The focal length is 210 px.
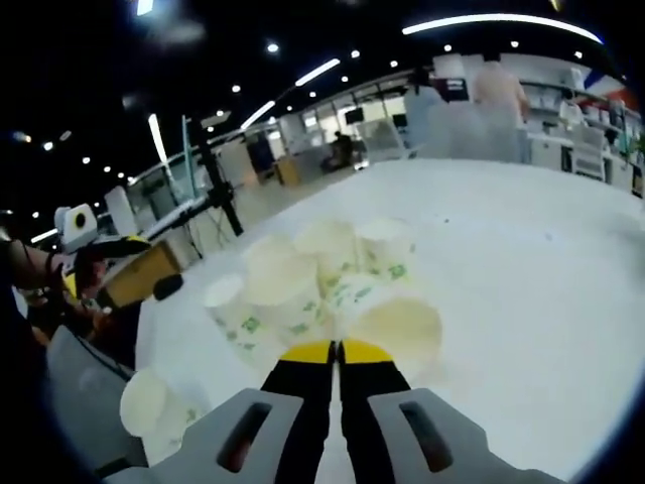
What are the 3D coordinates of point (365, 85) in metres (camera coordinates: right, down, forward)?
(0.849, -4.242, 4.471)

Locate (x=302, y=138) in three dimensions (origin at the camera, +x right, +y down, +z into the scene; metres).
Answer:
(-0.832, -2.914, 5.305)

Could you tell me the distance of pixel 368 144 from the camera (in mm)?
2007

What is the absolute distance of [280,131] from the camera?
534.5cm

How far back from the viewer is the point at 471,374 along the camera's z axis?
5.03 inches

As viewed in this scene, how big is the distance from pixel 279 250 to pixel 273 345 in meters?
0.107

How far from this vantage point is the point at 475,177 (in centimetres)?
52.1

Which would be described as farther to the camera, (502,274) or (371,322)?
(502,274)

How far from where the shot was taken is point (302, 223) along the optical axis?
53.7cm

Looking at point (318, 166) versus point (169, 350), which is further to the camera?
point (318, 166)

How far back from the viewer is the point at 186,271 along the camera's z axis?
488 mm

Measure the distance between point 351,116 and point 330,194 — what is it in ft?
13.950

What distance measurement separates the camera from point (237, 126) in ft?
16.477

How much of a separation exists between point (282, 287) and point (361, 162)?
537.5 centimetres

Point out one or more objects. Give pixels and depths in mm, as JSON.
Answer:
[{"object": "black tripod stand", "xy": [215, 189], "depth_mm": 624}]

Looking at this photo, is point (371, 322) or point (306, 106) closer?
point (371, 322)

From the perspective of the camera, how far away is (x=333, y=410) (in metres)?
0.139

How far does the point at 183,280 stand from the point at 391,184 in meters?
0.659
